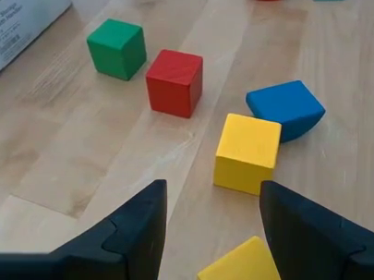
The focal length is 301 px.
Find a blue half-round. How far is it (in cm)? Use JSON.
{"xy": [286, 109], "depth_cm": 17.7}
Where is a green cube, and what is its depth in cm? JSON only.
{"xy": [116, 48], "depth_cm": 20.6}
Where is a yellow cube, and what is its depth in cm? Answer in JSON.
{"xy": [248, 152], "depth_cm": 15.0}
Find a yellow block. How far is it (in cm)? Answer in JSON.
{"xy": [243, 274], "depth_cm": 11.5}
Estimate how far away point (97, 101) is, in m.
0.216
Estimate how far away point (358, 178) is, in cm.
17.2
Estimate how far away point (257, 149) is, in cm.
15.1
